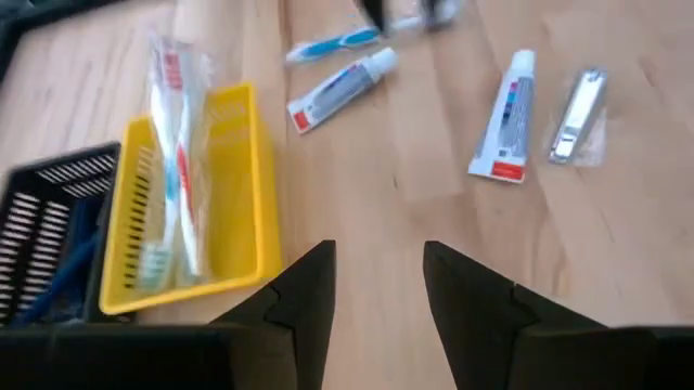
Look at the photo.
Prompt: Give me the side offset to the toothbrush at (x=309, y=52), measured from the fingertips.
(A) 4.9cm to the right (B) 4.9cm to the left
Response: (B) 4.9cm to the left

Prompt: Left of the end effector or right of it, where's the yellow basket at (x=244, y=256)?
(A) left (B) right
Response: (A) left

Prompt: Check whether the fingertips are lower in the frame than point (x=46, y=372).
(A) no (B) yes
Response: (A) no

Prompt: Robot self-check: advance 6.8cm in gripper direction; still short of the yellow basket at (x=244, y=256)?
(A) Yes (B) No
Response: (A) Yes

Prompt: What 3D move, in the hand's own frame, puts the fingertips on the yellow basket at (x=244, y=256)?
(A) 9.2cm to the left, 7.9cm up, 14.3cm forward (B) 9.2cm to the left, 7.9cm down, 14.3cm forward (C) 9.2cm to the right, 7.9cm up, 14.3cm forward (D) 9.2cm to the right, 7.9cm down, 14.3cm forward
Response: (B) 9.2cm to the left, 7.9cm down, 14.3cm forward

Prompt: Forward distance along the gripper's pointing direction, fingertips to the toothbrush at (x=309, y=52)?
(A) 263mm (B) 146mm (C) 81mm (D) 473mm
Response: (A) 263mm

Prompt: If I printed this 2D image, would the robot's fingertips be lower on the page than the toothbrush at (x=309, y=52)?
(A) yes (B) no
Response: (A) yes

